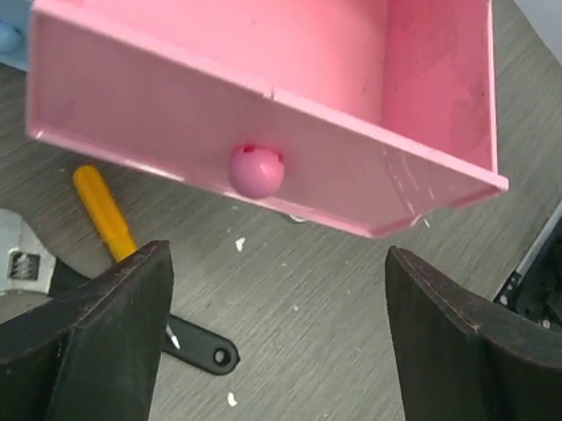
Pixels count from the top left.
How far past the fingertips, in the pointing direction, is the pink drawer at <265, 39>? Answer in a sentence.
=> Looking down the gripper's axis, the fingertips are behind the pink drawer at <265, 39> by 12 centimetres.
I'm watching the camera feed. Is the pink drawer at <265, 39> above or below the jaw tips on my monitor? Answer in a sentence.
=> The pink drawer at <265, 39> appears above the jaw tips in the image.
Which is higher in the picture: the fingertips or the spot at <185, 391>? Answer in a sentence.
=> The fingertips are higher in the picture.
